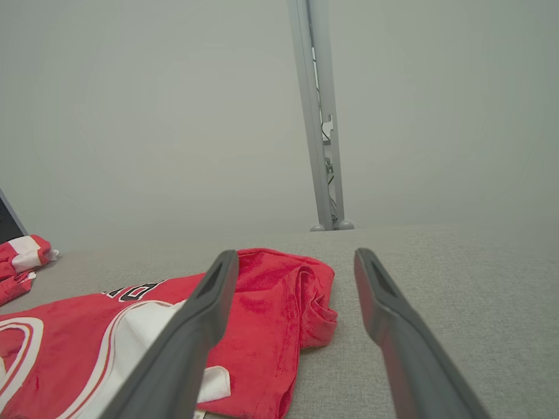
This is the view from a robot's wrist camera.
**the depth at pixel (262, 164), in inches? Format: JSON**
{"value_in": 28}

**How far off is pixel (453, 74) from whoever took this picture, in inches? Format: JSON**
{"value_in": 22}

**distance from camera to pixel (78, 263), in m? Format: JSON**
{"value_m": 0.49}

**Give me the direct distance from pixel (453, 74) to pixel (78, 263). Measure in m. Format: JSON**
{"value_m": 0.77}

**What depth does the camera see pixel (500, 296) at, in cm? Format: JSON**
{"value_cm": 24}

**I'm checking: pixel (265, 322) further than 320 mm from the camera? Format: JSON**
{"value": false}

